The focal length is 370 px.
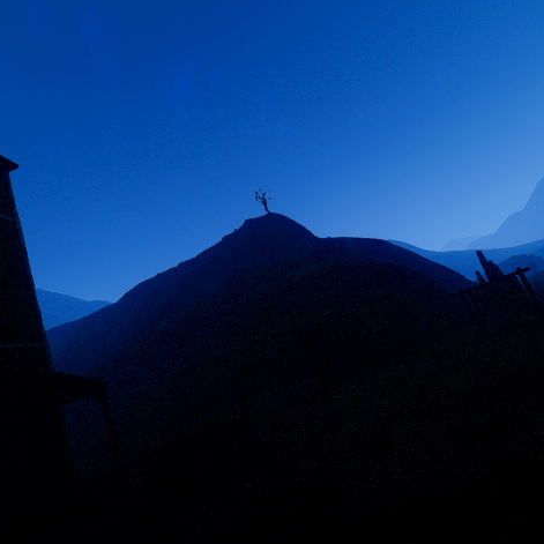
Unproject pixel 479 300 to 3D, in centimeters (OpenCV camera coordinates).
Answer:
(917, 127, 1639)

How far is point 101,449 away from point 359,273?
18647 millimetres

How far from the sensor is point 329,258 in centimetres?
3244

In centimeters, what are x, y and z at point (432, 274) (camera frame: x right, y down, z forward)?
(1714, 24, 3962)

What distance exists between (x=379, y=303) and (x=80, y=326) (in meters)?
56.6

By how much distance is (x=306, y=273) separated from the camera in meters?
27.2

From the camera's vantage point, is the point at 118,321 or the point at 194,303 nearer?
the point at 194,303

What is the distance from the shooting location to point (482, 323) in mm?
20540

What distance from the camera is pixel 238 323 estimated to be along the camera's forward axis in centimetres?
2621

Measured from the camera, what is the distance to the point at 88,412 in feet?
83.9

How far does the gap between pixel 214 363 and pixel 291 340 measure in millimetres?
4737

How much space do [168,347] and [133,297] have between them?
98.8 feet

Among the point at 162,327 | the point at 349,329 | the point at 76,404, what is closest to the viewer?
the point at 349,329

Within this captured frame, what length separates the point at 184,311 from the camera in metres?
34.7

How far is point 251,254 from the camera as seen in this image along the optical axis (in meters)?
45.1

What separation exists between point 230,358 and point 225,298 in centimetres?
1362

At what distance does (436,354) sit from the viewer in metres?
16.2

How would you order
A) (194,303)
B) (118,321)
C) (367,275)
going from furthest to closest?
(118,321) > (194,303) > (367,275)

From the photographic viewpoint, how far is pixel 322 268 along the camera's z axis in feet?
86.3

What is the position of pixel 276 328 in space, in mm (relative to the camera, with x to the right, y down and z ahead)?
(280, 3325, 21730)

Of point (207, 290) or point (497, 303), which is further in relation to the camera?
point (207, 290)

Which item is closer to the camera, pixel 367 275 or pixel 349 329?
pixel 349 329

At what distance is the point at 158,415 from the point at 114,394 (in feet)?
26.9
